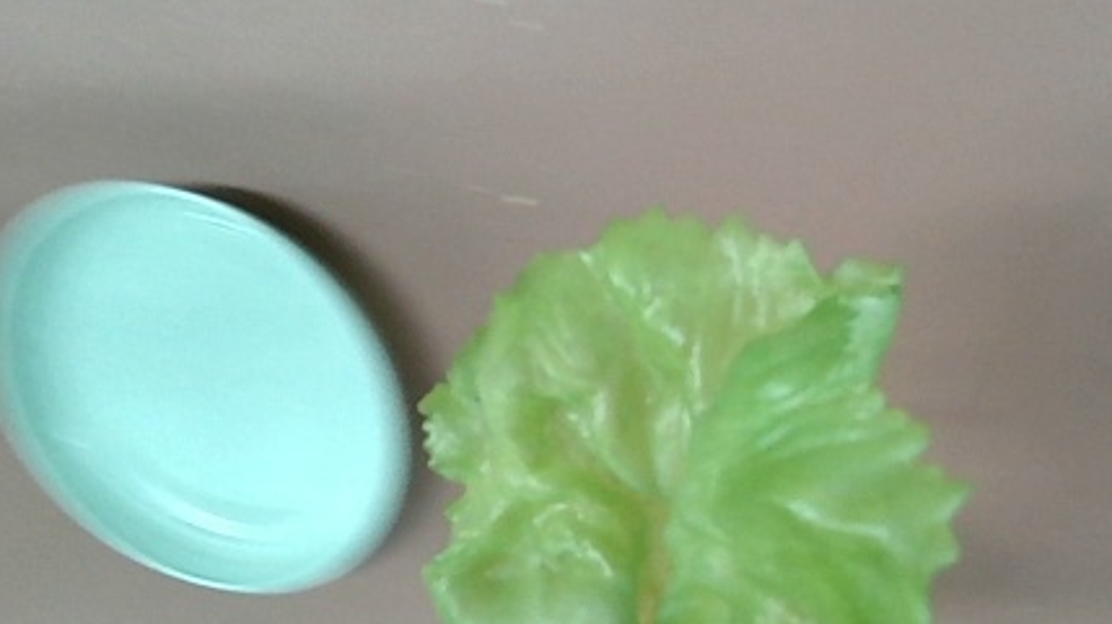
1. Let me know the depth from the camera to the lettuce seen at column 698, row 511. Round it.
approx. 0.17m
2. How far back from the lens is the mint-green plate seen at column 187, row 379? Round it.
approx. 0.47m
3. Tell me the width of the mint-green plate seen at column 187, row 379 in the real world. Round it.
approx. 0.21m
